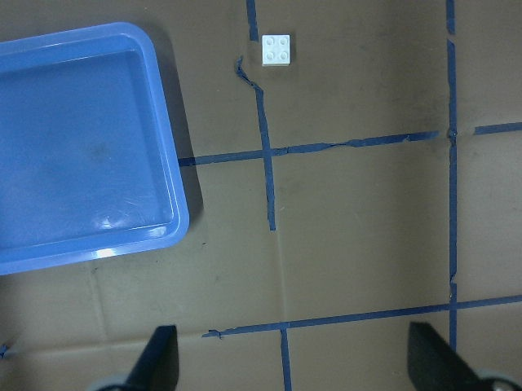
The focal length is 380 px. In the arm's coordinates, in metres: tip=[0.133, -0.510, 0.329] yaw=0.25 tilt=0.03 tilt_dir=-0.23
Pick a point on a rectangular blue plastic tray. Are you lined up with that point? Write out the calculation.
Rectangular blue plastic tray: at (91, 186)
Where the gripper would land: (265, 208)
Gap right in the image: about -0.220 m
Gap up in the image: about 0.035 m
Image right, in the arm's axes = (cos(yaw), sin(yaw)) = (cos(0.25), sin(0.25)) = (0.969, 0.247)
Image up, in the arm's axes = (-sin(yaw), cos(yaw)) = (-0.247, 0.969)
Move = gap right * image right + gap up * image up = -0.220 * (0.969, 0.247) + 0.035 * (-0.247, 0.969) = (-0.222, -0.020) m
Goal = tip + move = (0.133, -0.510) + (-0.222, -0.020) = (-0.089, -0.530) m
Distance to move = sqrt((-0.222)^2 + (-0.020)^2) = 0.223 m
Lined up (within 0.02 m)? 0.223 >= 0.02, so no
